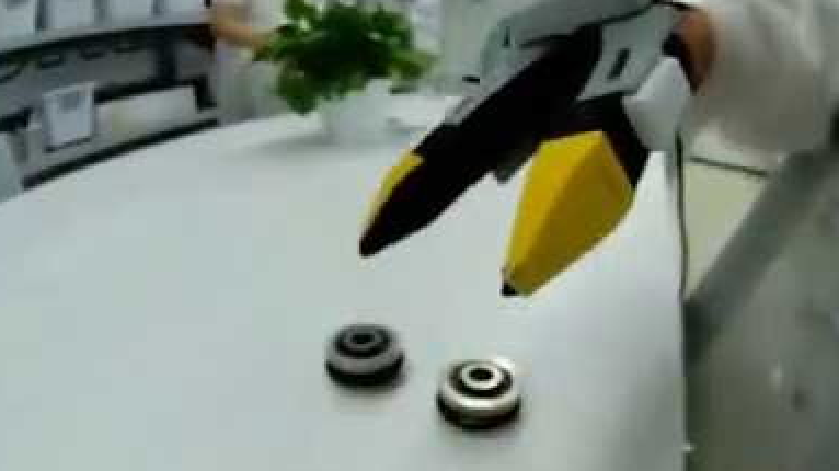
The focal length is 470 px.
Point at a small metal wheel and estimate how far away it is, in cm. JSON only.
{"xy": [478, 391], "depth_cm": 21.8}
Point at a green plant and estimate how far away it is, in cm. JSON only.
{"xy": [327, 51], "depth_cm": 74.4}
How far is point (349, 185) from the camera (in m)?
0.59
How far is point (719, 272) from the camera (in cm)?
33.4
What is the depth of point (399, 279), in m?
0.36
